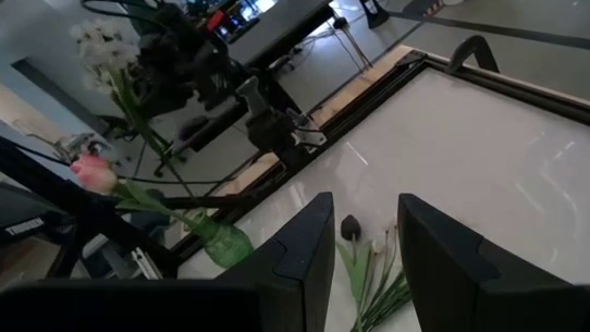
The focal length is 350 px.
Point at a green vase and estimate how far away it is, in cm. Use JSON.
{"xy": [229, 248], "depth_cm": 62.8}
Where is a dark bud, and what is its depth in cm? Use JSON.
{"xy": [349, 230], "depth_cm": 54.6}
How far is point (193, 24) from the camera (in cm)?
60.7
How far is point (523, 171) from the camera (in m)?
0.476
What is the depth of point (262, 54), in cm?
116.0
